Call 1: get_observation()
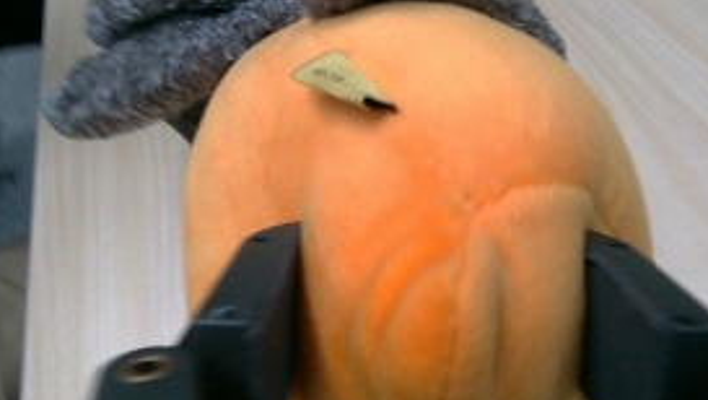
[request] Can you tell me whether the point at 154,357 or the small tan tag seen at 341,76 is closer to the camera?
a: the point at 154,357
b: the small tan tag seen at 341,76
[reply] a
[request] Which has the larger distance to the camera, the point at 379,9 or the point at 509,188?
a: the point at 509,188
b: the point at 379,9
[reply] b
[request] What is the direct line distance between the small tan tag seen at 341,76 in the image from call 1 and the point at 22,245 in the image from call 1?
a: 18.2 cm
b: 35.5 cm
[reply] b
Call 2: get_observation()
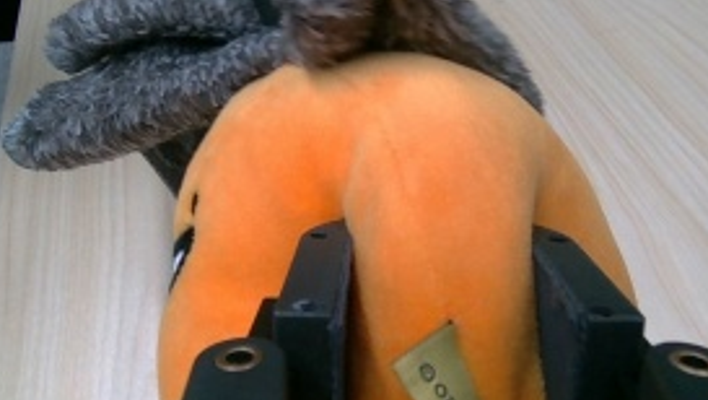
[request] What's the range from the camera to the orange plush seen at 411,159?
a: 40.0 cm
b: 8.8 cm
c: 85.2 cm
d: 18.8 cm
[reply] b
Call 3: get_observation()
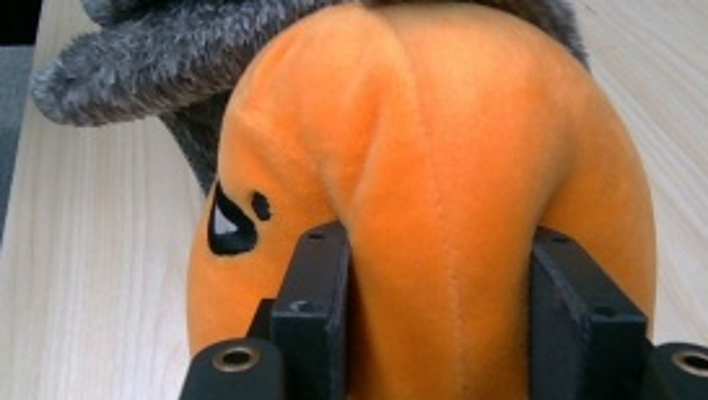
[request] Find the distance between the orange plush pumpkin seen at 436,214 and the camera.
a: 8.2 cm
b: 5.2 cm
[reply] a
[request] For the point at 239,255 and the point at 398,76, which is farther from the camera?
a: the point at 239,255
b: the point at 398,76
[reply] a
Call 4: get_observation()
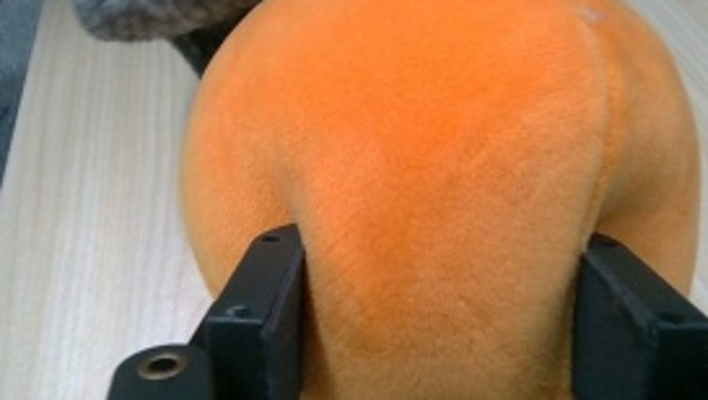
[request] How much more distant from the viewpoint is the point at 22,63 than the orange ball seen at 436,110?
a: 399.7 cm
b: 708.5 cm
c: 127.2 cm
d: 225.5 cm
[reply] c
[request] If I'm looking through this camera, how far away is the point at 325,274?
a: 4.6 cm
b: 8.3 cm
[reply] b
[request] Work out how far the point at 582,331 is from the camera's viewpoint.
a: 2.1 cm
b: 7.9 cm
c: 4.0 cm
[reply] b
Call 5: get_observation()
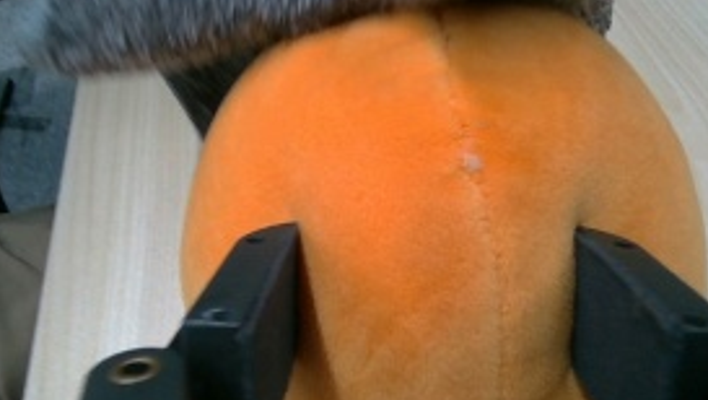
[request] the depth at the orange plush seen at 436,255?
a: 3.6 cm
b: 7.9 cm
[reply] b
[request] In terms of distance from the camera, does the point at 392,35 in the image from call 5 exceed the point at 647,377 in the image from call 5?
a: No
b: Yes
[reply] b
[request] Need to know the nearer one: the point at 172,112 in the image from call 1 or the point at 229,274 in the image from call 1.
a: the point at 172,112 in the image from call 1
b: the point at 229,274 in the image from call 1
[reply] b
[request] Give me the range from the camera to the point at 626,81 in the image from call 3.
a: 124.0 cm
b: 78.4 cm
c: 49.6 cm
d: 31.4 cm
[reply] d
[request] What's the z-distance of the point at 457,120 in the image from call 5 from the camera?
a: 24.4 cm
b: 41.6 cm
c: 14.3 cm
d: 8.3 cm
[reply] d
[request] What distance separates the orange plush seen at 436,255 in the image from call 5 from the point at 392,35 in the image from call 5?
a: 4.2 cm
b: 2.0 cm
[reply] a
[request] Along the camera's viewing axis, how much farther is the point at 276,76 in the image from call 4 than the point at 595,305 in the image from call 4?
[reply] 2.0 cm
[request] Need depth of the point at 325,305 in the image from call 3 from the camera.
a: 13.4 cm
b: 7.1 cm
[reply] b
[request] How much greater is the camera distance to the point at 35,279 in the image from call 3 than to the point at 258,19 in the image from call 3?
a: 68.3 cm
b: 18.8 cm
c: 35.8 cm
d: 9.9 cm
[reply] d
